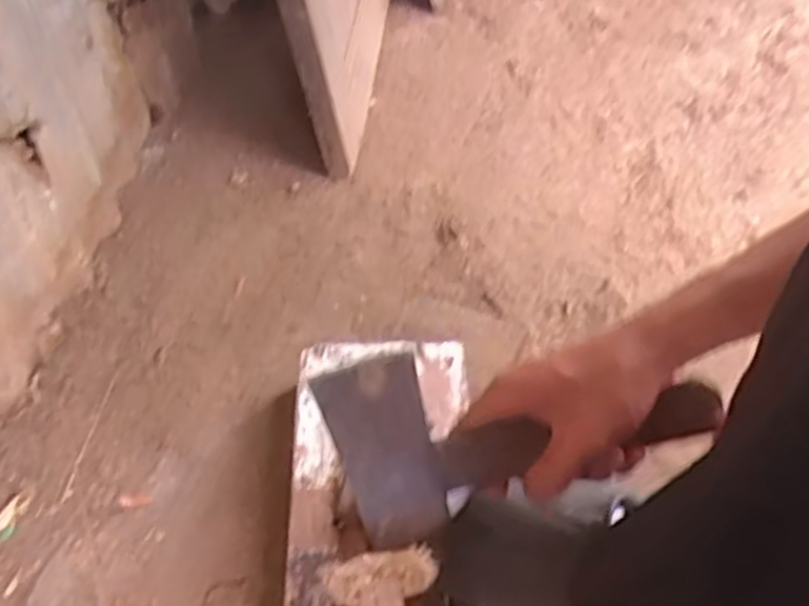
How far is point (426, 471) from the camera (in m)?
0.47
